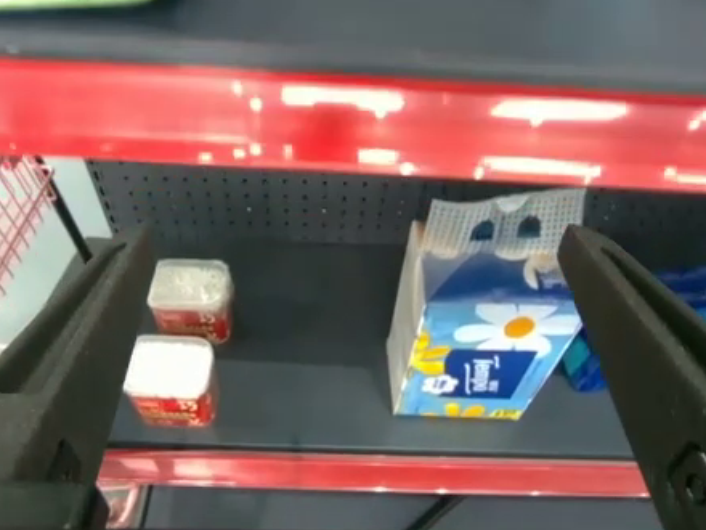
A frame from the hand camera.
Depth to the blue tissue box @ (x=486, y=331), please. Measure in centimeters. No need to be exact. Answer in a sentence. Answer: The z-distance from the camera to the blue tissue box @ (x=486, y=331) is 45 cm.
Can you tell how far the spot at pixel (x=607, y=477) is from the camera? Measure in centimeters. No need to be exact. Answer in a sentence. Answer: From where the picture was taken, the spot at pixel (x=607, y=477) is about 56 cm away.
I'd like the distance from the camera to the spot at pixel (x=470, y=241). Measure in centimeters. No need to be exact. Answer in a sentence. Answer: The spot at pixel (x=470, y=241) sits 44 cm from the camera.
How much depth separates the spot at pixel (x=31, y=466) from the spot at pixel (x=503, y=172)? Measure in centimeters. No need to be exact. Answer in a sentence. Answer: The spot at pixel (x=503, y=172) sits deeper in the scene than the spot at pixel (x=31, y=466), by 16 cm.
